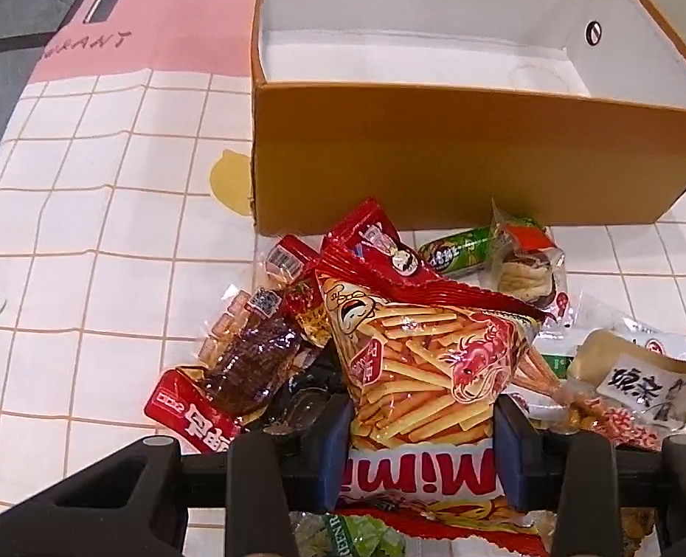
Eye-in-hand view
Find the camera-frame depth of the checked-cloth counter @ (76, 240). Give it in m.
0.310 m
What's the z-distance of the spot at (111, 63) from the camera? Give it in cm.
39.6 cm
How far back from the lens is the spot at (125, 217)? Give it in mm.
322 mm
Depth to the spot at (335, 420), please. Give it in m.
0.126 m
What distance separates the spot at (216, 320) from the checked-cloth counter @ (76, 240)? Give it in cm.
10.6 cm
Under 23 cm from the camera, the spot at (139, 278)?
no
